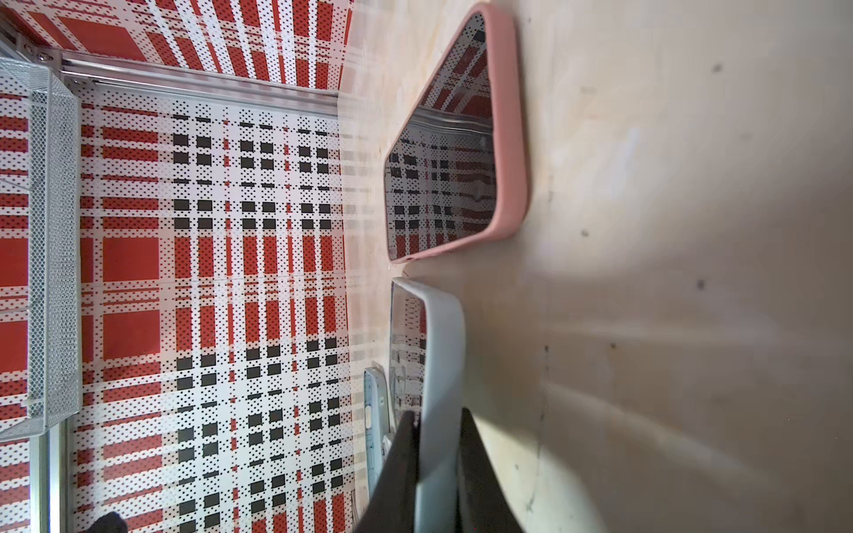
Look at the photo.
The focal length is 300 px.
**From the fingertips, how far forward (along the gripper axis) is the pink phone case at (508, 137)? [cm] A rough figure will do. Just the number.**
4

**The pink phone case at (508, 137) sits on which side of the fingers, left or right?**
right

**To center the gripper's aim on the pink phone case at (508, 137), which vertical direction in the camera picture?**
up

